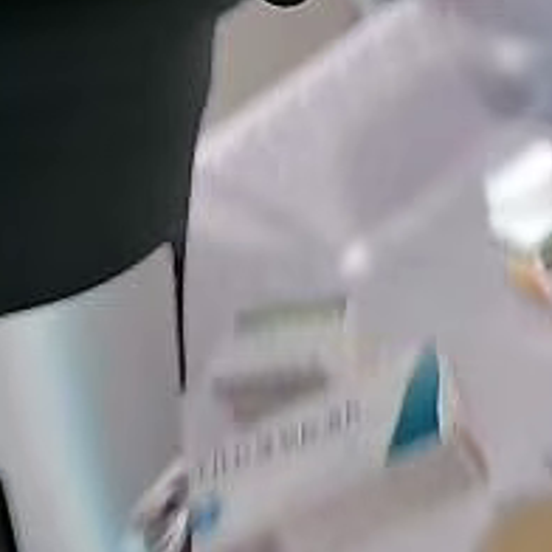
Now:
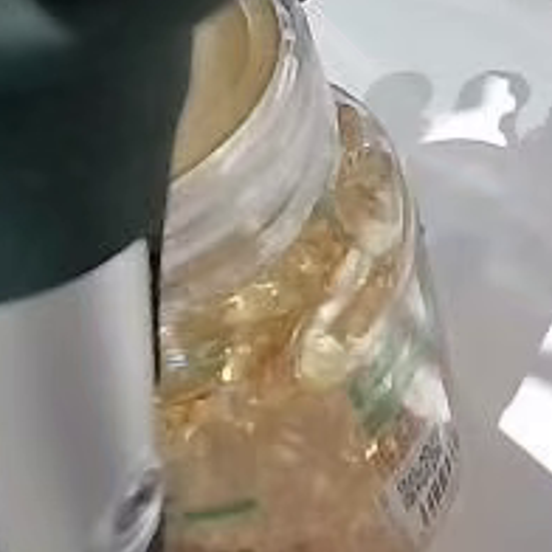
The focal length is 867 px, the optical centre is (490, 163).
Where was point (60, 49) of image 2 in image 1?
on the gripper
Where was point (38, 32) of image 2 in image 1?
on the gripper
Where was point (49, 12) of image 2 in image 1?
on the gripper
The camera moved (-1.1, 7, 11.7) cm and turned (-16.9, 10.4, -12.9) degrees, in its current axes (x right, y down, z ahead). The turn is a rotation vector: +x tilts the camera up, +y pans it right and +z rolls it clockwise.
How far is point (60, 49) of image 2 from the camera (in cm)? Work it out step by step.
In image 1: it moves with the camera, so can't triangulate
Depth ≈ 4.9 cm
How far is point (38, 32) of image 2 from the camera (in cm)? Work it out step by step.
In image 1: it moves with the camera, so can't triangulate
Depth ≈ 4.8 cm
